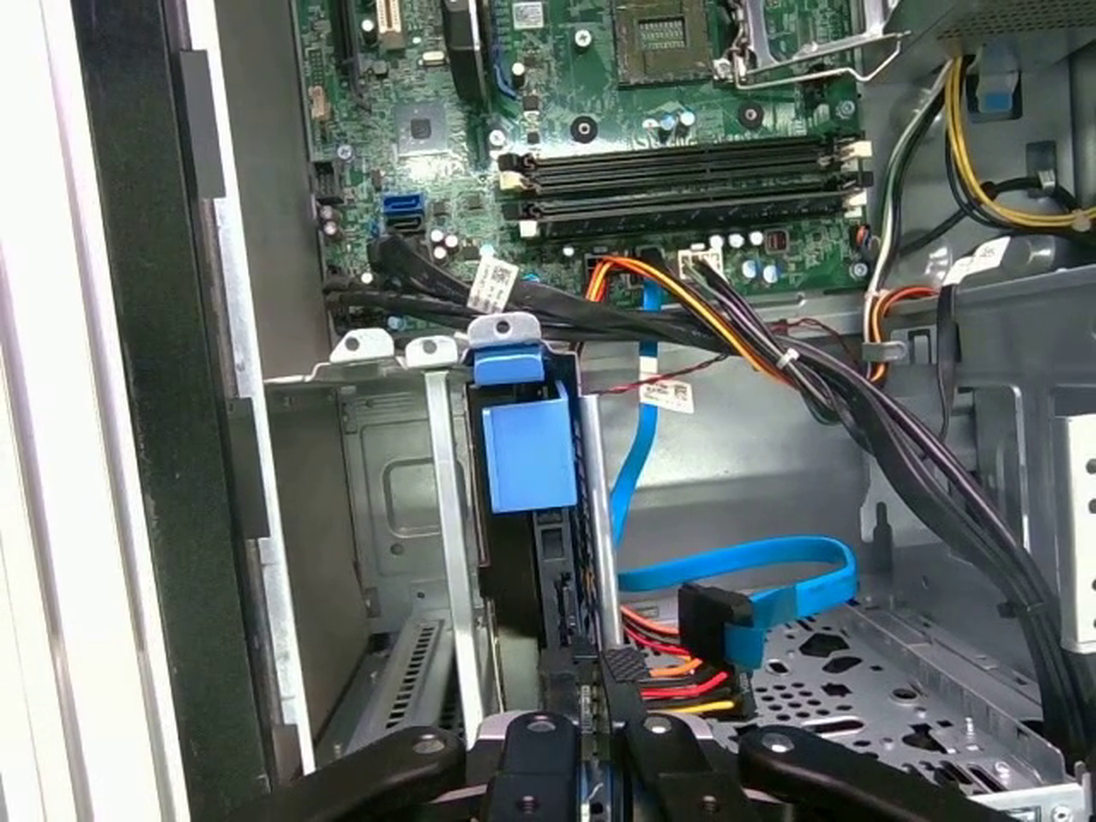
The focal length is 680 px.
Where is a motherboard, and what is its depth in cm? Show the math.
Position in the image: (542, 136)
Edges: (310, 148), (860, 148)
Size in pixels = 860 - 310 = 550 px
True size ~ 23.7 cm
Depth = focal length * true size / size in pixels = 680 * 23.7 / 550 = 29.3 cm
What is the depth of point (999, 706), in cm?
21.1
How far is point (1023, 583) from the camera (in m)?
0.20
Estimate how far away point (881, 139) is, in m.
0.31
